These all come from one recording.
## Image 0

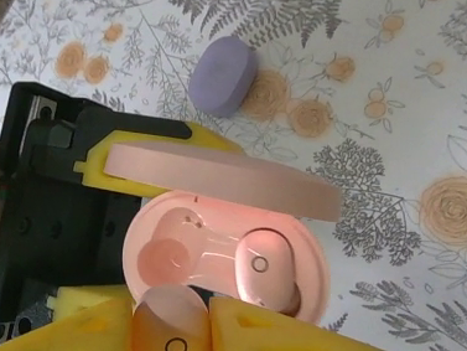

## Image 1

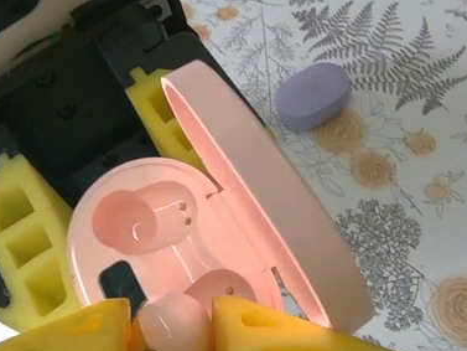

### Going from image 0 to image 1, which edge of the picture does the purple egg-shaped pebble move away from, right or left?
left

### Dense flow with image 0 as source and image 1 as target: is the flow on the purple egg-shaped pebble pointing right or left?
right

